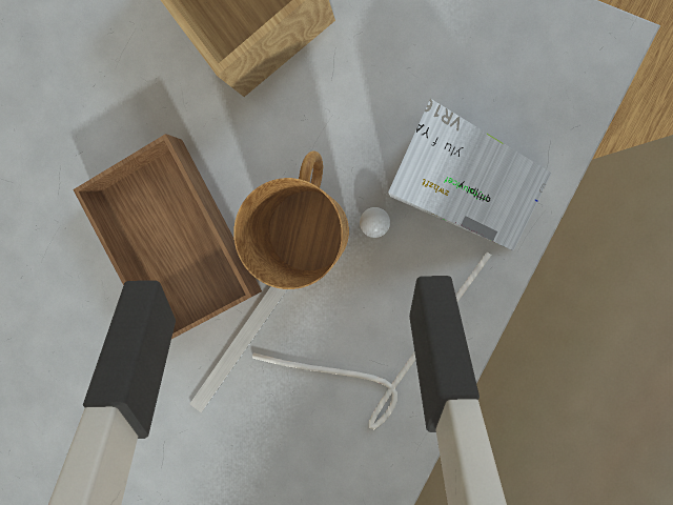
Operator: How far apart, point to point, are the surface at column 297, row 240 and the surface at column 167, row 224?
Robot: around 0.143m
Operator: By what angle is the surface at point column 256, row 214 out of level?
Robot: around 87 degrees
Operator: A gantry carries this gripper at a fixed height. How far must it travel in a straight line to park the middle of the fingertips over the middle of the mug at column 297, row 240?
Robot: around 0.065m
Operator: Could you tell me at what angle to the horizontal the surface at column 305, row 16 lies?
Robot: around 90 degrees
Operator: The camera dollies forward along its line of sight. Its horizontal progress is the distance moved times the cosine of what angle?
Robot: around 82 degrees
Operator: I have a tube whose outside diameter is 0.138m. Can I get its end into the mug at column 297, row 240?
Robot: no
